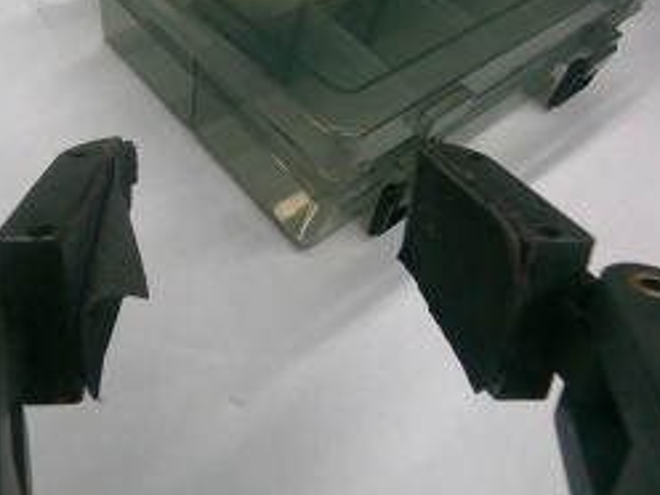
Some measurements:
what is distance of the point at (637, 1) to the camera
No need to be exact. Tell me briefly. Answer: Depth: 10 inches.
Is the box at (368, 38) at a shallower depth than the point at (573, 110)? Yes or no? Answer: yes
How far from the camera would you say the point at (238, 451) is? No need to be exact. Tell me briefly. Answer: 6 inches, roughly.
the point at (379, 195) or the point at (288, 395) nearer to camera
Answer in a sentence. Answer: Pretty sure it's the point at (288, 395).
